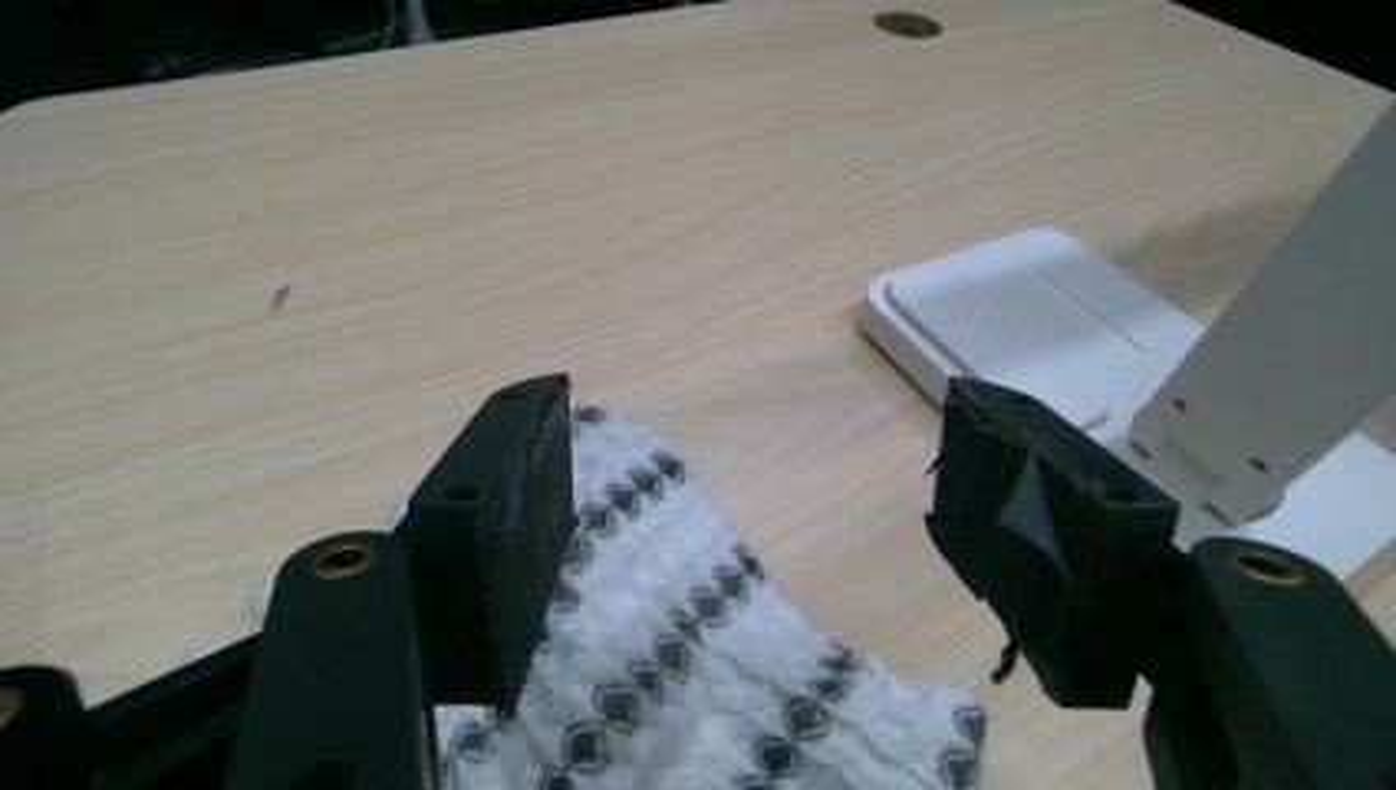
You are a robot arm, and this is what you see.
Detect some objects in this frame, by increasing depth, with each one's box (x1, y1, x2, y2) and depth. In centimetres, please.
1. white patterned cloth: [438, 405, 984, 790]; 16.3 cm
2. white desk lamp: [863, 109, 1396, 576]; 18.0 cm

